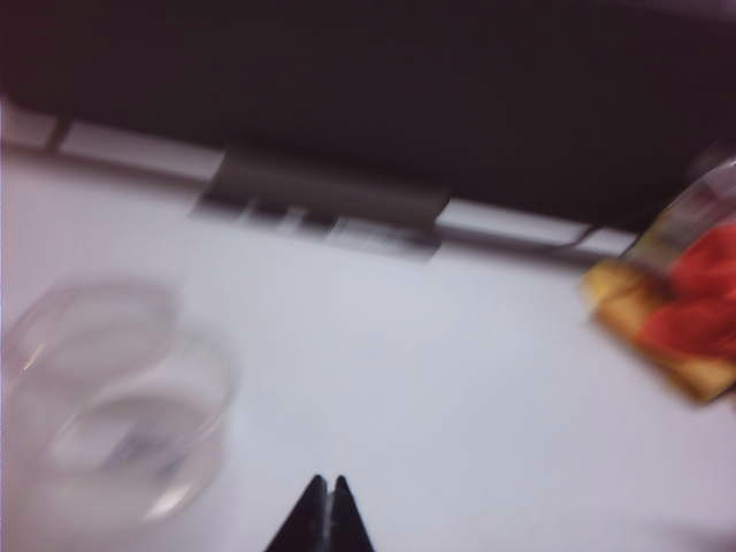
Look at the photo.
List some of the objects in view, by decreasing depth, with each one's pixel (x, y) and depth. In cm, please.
black monitor: [596, 112], 73.9 cm
yellow cloth: [622, 296], 69.5 cm
red cloth: [702, 320], 61.8 cm
clear plastic cup: [115, 411], 46.1 cm

